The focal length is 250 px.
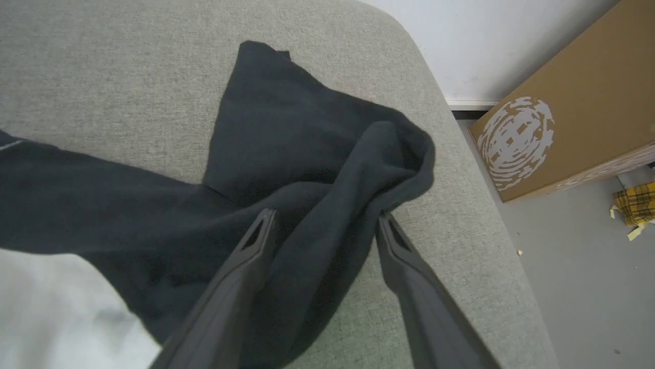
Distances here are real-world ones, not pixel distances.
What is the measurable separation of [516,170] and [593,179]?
200mm

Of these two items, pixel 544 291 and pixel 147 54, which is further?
pixel 544 291

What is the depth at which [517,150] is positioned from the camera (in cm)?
61.5

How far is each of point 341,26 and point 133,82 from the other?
0.616 feet

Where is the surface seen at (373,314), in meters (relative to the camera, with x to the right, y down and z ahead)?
(0.027, 0.072, 0.139)

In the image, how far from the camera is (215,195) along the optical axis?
0.137 metres

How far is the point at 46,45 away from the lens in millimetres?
157

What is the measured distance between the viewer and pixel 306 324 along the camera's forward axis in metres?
0.122

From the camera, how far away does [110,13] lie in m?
0.182

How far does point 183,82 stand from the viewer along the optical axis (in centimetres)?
16.7

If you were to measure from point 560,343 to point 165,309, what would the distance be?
81.9 centimetres

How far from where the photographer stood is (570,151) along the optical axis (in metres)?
0.504

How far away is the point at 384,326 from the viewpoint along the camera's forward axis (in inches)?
5.42

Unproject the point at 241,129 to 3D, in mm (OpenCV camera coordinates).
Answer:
(-50, -33, 153)

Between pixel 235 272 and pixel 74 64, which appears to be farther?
pixel 74 64

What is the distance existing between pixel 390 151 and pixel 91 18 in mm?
234

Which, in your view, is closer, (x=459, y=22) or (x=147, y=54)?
(x=147, y=54)

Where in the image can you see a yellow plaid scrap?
(634,200)
